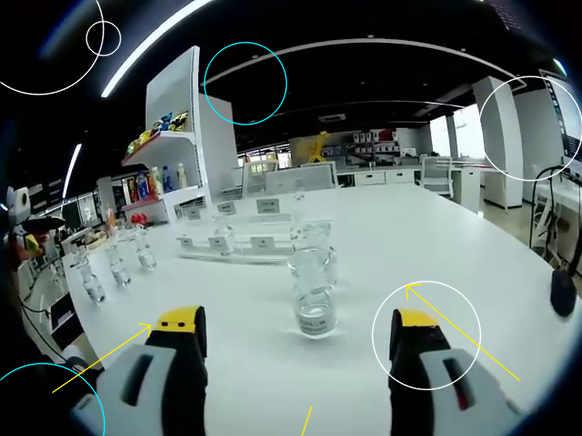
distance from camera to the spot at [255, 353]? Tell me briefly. Maybe 0.16 m.
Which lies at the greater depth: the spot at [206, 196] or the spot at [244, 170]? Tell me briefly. The spot at [244, 170] is farther.
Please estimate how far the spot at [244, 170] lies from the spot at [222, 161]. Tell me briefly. That's roughly 2.08 m.
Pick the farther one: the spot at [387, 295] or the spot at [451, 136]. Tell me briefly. The spot at [451, 136] is deeper.
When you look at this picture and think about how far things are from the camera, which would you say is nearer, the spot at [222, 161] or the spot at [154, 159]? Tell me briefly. That's the spot at [154, 159].
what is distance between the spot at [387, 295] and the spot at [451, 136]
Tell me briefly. The distance is about 5.78 m.
